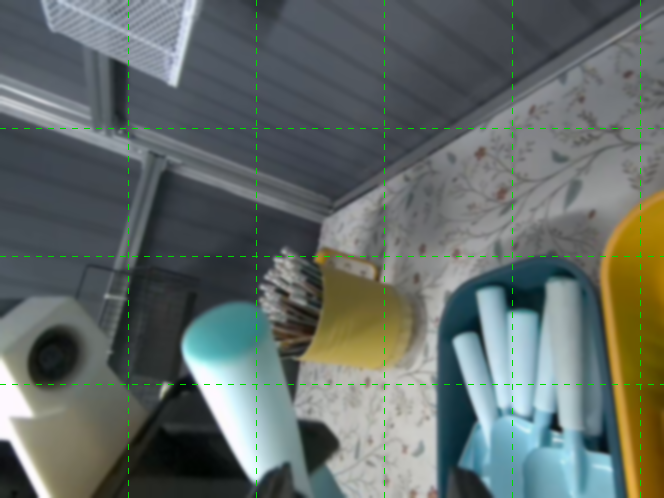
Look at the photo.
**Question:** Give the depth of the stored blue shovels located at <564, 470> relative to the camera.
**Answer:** around 285 mm

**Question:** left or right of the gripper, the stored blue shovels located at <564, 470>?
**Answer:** right

